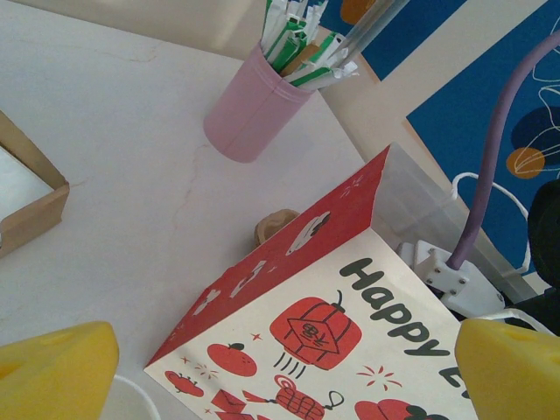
How far is the bag near (350, 332) from me, looking through this camera? Round it.
19 centimetres

Say whether pixel (328, 324) is located less than 9.4 centimetres from the camera that shot this. Answer yes or no.
No

Judging by depth only, is pixel (473, 75) nearer to the viewer than pixel (388, 188)? Answer yes or no.
No

Say which is more distant from the camera: pixel (94, 215) or pixel (38, 354).
Pixel (94, 215)

